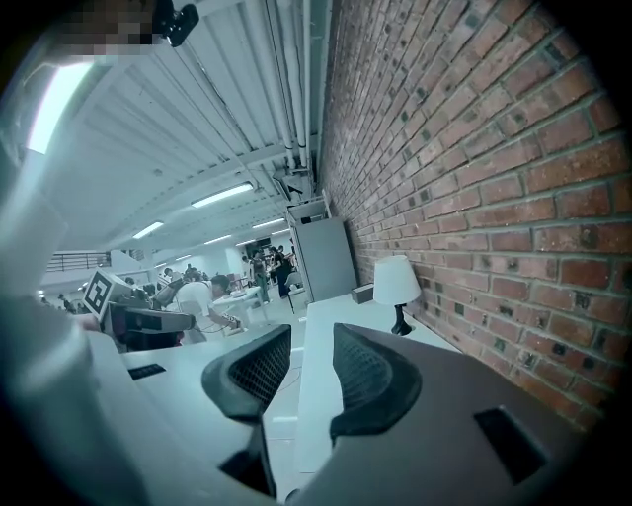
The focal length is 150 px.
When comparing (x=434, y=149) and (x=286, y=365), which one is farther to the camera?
(x=434, y=149)

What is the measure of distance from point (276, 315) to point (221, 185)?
112.93 inches

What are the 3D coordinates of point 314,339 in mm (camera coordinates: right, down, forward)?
(-1, 496, 757)

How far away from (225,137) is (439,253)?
243.9 cm

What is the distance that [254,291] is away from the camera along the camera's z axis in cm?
229.3

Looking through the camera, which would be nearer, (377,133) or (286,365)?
(286,365)

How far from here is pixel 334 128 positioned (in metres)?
1.098

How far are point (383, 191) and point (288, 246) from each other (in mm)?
3105

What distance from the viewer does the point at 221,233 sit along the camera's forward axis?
11.769ft

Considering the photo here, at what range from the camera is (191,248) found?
139.33 inches

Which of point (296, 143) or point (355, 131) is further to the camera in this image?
point (296, 143)

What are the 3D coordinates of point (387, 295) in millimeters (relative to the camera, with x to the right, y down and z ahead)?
(299, 189, 565)

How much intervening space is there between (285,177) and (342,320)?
249.9 centimetres

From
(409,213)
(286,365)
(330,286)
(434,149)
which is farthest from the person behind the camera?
(330,286)

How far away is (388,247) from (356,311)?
47.6 cm

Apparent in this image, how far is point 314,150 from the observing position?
7.006 ft

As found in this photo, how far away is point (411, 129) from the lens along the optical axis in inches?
15.21

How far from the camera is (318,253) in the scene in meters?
1.513

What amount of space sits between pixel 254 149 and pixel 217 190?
1296 mm

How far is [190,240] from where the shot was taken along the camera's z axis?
3.536 m

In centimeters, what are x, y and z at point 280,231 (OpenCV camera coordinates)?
(-85.2, -46.2, 369.1)

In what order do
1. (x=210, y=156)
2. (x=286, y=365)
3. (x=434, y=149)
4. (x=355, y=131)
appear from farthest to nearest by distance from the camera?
(x=210, y=156)
(x=355, y=131)
(x=434, y=149)
(x=286, y=365)

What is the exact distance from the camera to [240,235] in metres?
3.628
